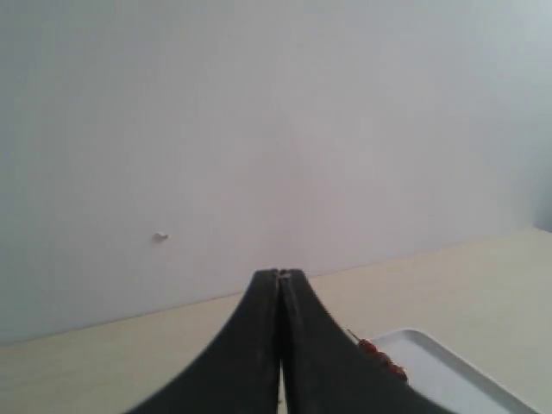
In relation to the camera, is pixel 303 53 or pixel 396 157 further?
pixel 396 157

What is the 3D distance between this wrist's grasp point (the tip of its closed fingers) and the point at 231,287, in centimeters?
61.3

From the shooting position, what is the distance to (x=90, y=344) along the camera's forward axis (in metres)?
0.591

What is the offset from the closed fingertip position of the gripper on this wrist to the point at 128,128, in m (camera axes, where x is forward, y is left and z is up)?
(0.458, 0.200, 0.113)

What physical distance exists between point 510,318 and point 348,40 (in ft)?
1.604

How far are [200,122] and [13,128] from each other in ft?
0.760

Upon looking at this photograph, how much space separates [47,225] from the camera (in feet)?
1.869

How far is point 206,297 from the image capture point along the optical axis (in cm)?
69.8

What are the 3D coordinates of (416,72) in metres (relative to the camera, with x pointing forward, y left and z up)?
(0.746, -0.248, 0.201)

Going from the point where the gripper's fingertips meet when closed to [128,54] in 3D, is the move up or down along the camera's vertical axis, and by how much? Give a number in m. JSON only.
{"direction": "up", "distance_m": 0.205}

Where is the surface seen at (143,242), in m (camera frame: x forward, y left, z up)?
(0.630, 0.193, -0.081)

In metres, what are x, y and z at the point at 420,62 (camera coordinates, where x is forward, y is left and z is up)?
(0.744, -0.254, 0.218)

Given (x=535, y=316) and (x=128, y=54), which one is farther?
(x=535, y=316)

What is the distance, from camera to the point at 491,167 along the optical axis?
0.886 m

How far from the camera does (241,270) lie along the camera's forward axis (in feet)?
2.337

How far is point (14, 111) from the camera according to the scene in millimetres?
521

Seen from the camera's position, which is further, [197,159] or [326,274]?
[326,274]

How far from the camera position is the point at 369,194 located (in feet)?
2.550

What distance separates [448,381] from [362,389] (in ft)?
1.722

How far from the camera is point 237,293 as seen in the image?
0.719 metres

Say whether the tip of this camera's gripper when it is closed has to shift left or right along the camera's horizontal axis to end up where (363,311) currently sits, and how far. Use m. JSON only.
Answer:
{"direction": "right", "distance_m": 0.137}

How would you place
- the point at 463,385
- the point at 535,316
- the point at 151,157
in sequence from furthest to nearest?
the point at 535,316, the point at 151,157, the point at 463,385

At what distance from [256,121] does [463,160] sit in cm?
45.1

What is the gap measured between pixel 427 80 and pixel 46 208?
0.643 metres

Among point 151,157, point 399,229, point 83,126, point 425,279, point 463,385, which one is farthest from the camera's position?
point 399,229

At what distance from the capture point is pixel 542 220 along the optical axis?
1.001m

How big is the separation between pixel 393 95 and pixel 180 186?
39.7cm
